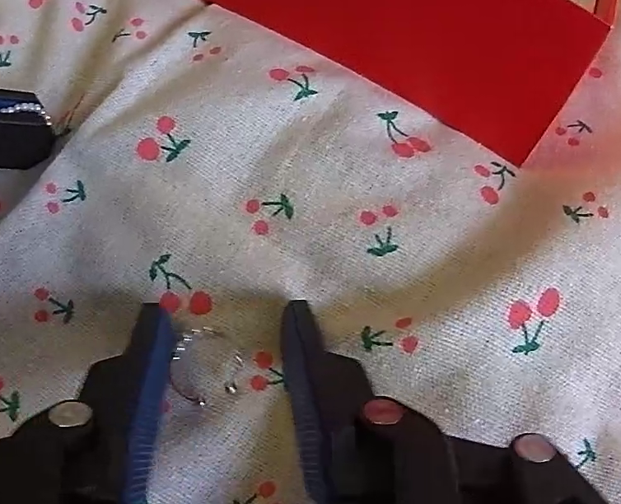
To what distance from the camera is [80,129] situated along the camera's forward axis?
0.433 feet

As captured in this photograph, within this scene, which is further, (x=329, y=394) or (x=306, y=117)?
(x=306, y=117)

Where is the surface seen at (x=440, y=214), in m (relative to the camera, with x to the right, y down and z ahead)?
(0.034, -0.009, 0.128)

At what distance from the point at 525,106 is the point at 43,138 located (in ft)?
0.439

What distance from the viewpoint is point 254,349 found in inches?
4.53

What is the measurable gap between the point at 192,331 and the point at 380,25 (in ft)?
0.309

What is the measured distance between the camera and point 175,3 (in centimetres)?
15.5

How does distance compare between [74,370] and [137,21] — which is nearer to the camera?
[74,370]

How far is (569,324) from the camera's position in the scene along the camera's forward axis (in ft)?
0.376

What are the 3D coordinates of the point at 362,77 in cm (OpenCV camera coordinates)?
(1.7, -5.2, 14.6)

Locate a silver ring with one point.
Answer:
(195, 364)

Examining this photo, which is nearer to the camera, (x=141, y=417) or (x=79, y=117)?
(x=141, y=417)

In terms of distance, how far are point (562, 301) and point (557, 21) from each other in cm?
6.6

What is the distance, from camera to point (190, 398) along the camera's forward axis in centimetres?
11.0

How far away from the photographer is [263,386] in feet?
0.366

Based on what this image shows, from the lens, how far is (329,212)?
0.418 feet

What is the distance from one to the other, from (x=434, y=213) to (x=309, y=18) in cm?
6.9

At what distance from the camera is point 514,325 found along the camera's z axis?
0.370ft
